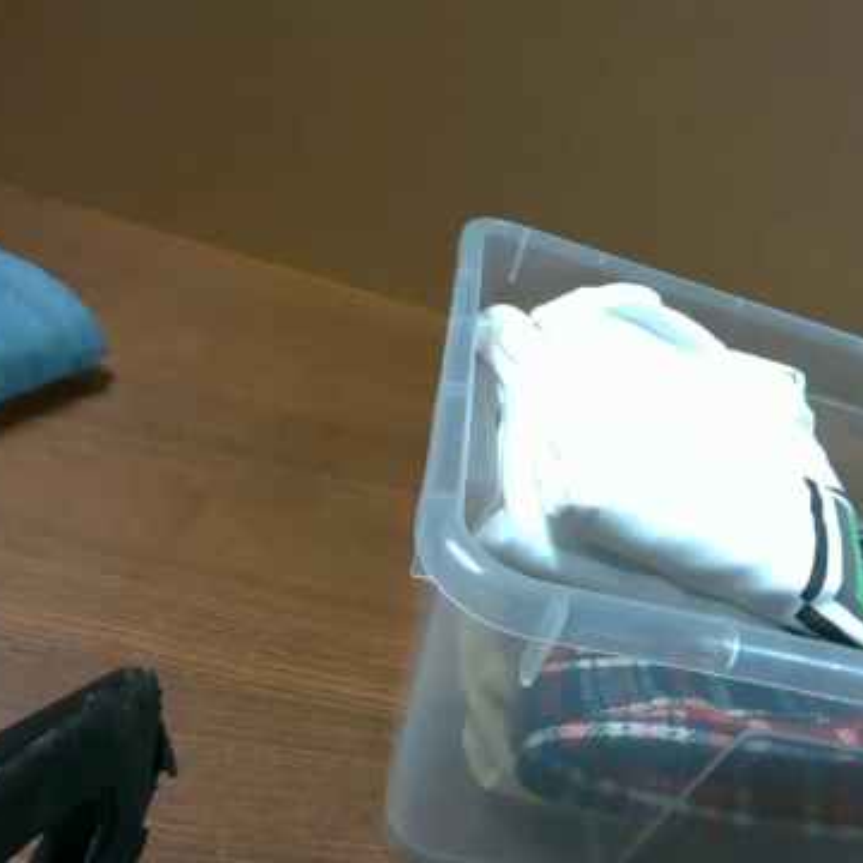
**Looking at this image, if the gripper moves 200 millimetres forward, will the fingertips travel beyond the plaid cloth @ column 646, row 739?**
Yes.

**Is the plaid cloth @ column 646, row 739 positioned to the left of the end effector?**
No.

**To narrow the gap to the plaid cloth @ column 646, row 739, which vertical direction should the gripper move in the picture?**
down

